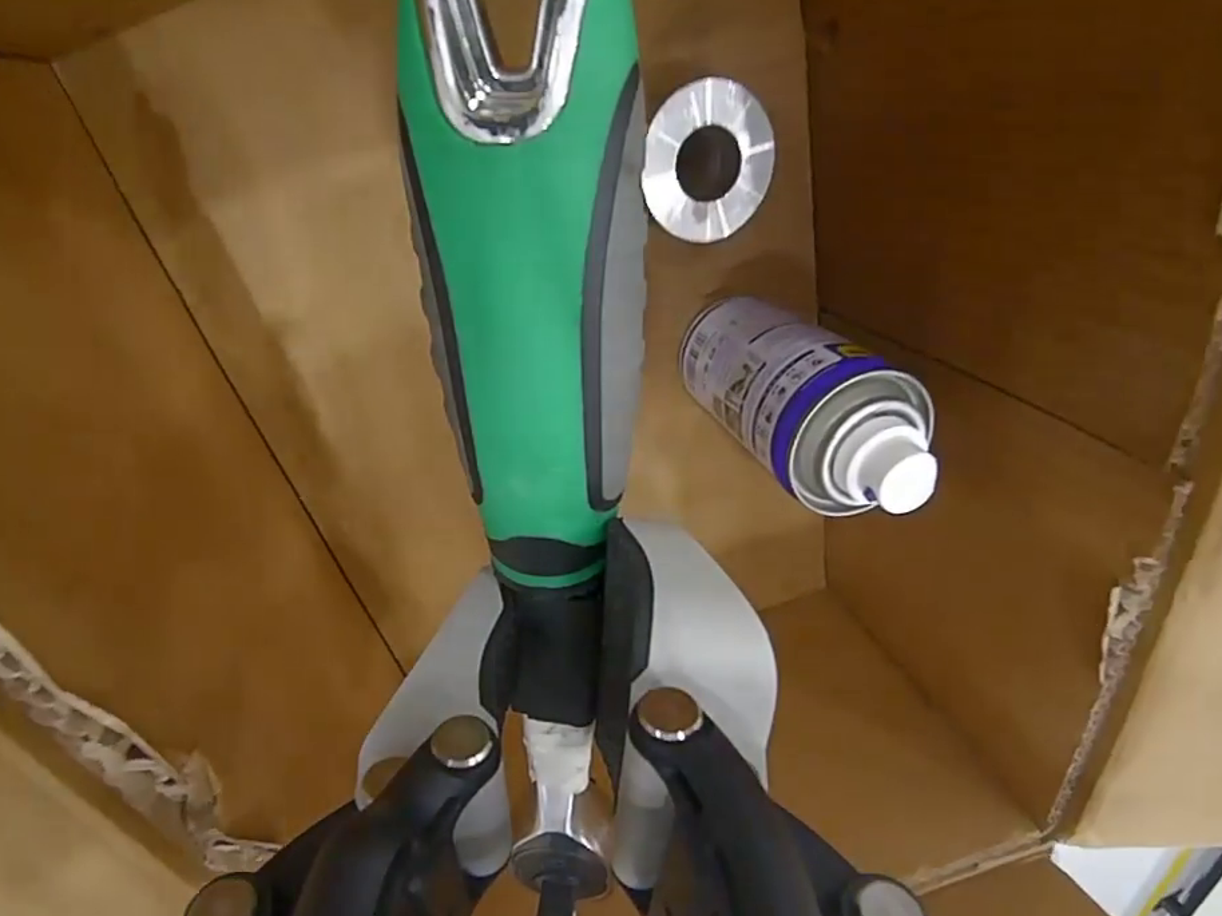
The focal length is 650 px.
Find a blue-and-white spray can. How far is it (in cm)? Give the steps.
Location: (806, 405)
Edges: (775, 478), (846, 341)
Size in pixels = sqrt((846 - 775)**2 + (478 - 341)**2) = 154 px
Real size ~ 4.5 cm
Distance from the camera = focal length * real size / size in pixels = 650 * 4.5 / 154 = 19.0 cm
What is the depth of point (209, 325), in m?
0.215
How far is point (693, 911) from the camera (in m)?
0.075
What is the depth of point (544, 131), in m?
0.068
